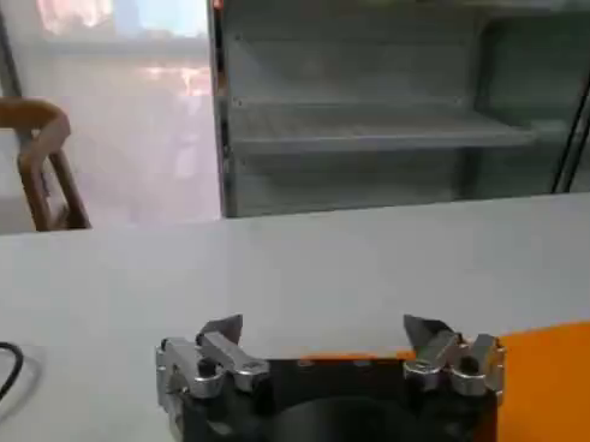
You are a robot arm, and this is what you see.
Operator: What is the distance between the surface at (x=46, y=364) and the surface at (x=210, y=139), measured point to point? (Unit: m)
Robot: My estimate is 1.331 m.
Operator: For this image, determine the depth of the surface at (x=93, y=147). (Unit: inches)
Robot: Its depth is about 59.0 in.
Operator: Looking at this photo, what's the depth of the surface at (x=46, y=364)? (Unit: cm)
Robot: 27.3 cm from the camera.
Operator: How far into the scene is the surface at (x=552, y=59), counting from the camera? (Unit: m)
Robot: Looks like 1.105 m.
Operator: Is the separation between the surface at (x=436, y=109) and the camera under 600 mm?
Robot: no
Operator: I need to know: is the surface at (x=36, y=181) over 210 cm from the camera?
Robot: no
